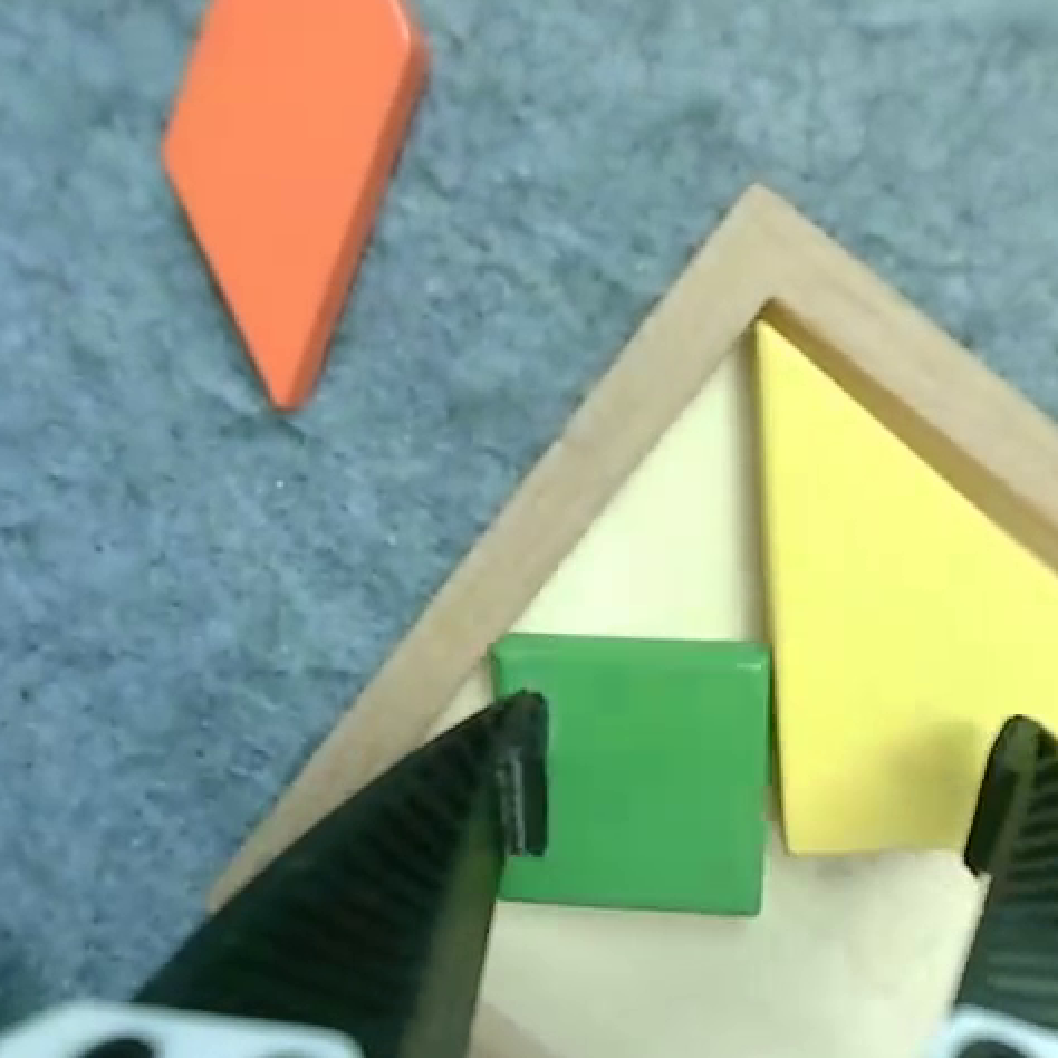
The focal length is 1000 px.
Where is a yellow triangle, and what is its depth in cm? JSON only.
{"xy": [929, 648], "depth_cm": 12.7}
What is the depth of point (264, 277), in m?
0.12
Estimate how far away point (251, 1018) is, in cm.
7.6
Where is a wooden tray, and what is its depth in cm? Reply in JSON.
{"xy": [552, 514], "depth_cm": 12.9}
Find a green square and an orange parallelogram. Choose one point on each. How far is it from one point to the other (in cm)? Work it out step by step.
Green square: pixel (639, 771), depth ~ 13.0 cm
Orange parallelogram: pixel (293, 168), depth ~ 12.2 cm
Difference across the image ~ 8.6 cm
Depth difference = 13.0 - 12.2 = 0.8 cm
Straight-line distance = sqrt(difference across the image**2 + depth difference**2) = sqrt(8.6**2 + 0.8**2) = 8.6 cm
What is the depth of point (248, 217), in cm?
12.4
